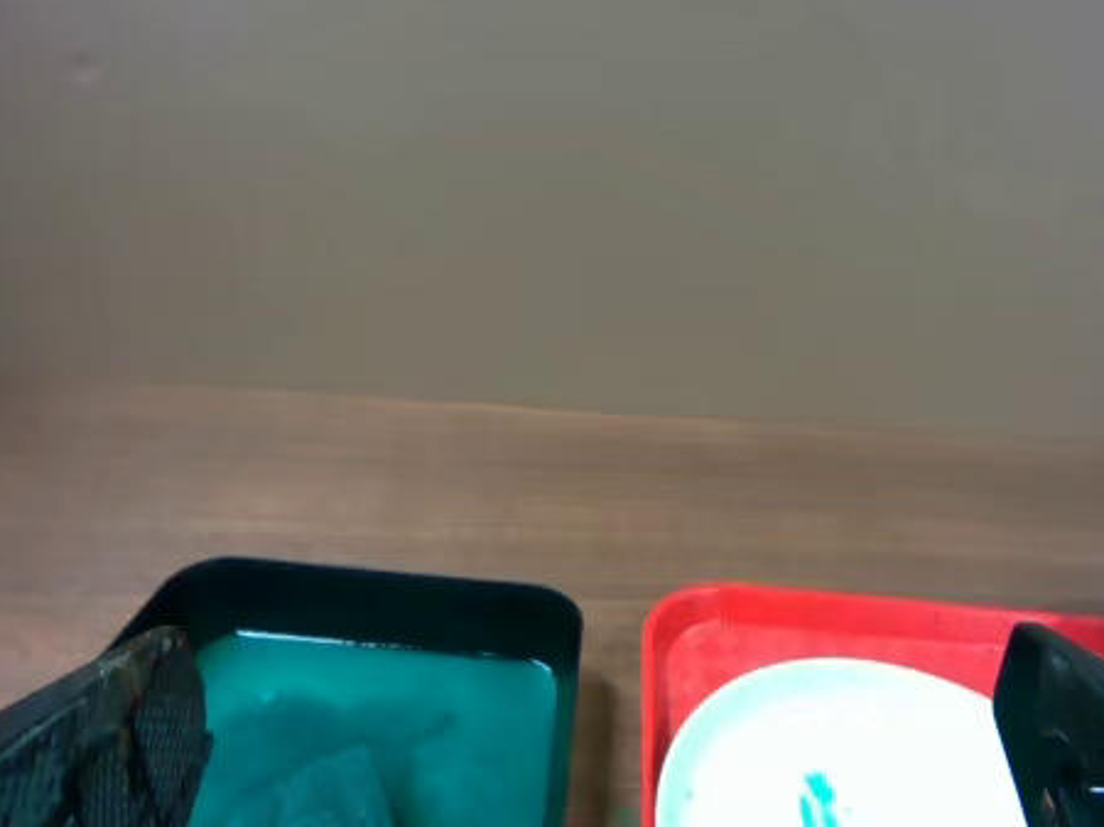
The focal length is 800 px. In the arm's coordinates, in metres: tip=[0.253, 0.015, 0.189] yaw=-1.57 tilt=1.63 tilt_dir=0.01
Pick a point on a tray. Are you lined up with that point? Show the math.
Tray: at (680, 656)
Going straight down, the gripper lands: below the picture
Gap right in the picture ≈ 0.054 m
Gap up in the picture ≈ 0.230 m
Picture right, in the arm's axes = (cos(yaw), sin(yaw)) = (cos(-1.57), sin(-1.57)) = (0.001, -1.000)
Picture up, in the arm's axes = (-sin(yaw), cos(yaw)) = (1.000, 0.001)
Move = gap right * picture right + gap up * picture up = 0.054 * (0.001, -1.000) + 0.230 * (1.000, 0.001) = (0.230, -0.054) m
New position = tip + move = (0.253, 0.015) + (0.230, -0.054) = (0.483, -0.039) m
Length of the move = sqrt(0.230^2 + (-0.054)^2) = 0.236 m
Lined up (within 0.02 m)? 0.236 >= 0.02, so no
